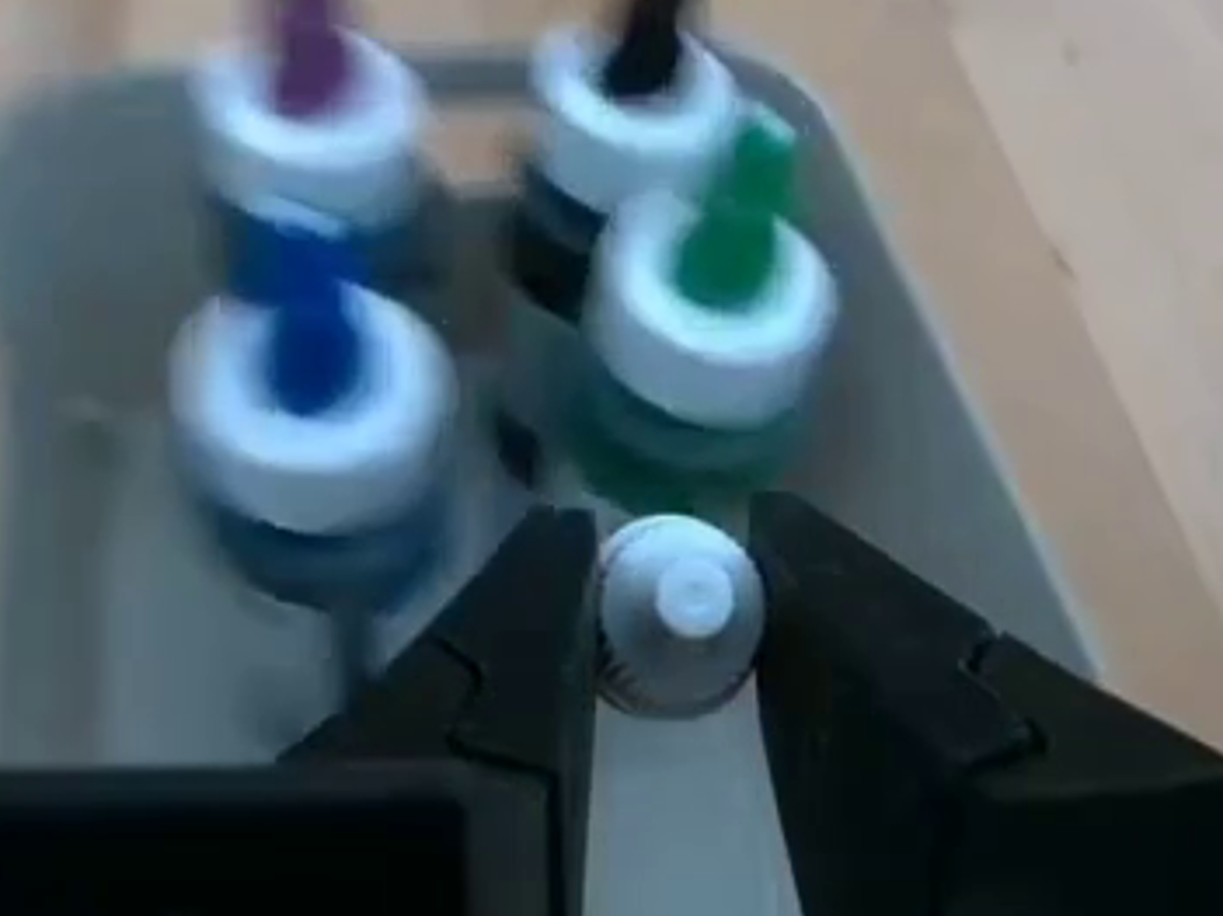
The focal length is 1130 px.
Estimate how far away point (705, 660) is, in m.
0.090
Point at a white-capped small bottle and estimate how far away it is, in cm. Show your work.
Pixel: (311, 95)
Edge pixels: (204, 124), (425, 98)
Apparent size = √((425 - 204)² + (124 - 98)²) = 223 px
Physical size ≈ 3.0 cm
Distance = focal length · physical size / apparent size = 1130 · 3.0 / 223 = 15.2 cm
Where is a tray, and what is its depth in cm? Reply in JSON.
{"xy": [148, 666], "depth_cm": 20.0}
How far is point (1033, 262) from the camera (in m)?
0.284
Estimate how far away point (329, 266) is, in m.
0.114
